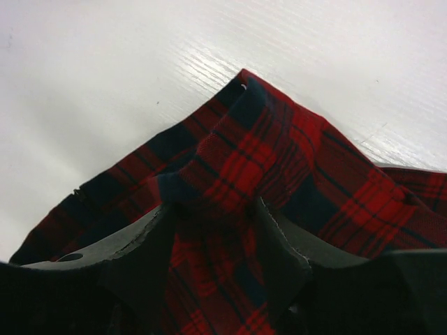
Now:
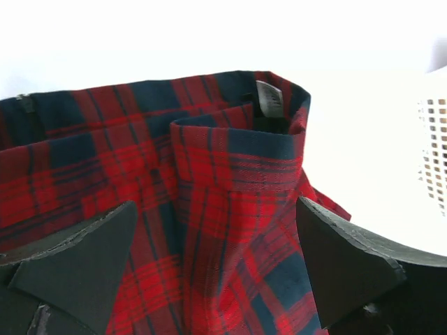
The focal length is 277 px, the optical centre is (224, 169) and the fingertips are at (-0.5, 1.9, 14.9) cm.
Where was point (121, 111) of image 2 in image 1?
[148, 168]
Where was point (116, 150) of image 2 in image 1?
[145, 209]
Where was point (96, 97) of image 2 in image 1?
[124, 167]
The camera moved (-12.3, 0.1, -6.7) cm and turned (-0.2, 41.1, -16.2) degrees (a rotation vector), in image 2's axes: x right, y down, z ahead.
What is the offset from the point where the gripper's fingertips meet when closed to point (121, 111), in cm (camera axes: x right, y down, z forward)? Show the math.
In image 1: (148, 168)
Lens distortion: small
With the camera's turn undone = (148, 168) rotated by (0.2, -41.1, 16.2) degrees = (-181, 86)
Shift in x = -181 - 121 = -302 px
Pixels from centre = -181 - 224 = -405 px
Depth = (focal length * move right - pixels from centre * move ahead) / shift = (277 * (-12.3) - (-405) * (-6.7)) / (-302) = (-3407.1 - 2713.5) / (-302) = -6120.6 / (-302) = 20.3 cm
Right of the camera = (x - centre x) * depth / focal length = (121 - 224) * 20.3 / 277 = -7.5 cm
Down from the camera = (y - centre y) * depth / focal length = (111 - 169) * 20.3 / 277 = -4.3 cm
Offset = (right, down, depth) - fingertips = (-7.5, -4.3, 20.3) - (-0.5, 1.9, 14.9) = (-7.0, -6.2, 5.4) cm
Between the fingers? no
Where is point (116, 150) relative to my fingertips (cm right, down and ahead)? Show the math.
In image 1: (145, 209)
Lens distortion: small
With the camera's turn undone = (145, 209) rotated by (0.2, -41.1, 16.2) degrees = (-219, 152)
Shift in x = -219 - 116 = -335 px
Pixels from centre = -219 - 224 = -443 px
Depth = (focal length * move right - pixels from centre * move ahead) / shift = (277 * (-12.3) - (-443) * (-6.7)) / (-335) = (-3407.1 - 2968.1) / (-335) = -6375.2 / (-335) = 19.0 cm
Right of the camera = (x - centre x) * depth / focal length = (116 - 224) * 19.0 / 277 = -7.4 cm
Down from the camera = (y - centre y) * depth / focal length = (150 - 169) * 19.0 / 277 = -1.3 cm
Offset = (right, down, depth) - fingertips = (-7.4, -1.3, 19.0) - (-0.5, 1.9, 14.9) = (-6.9, -3.2, 4.1) cm
Between the fingers? no
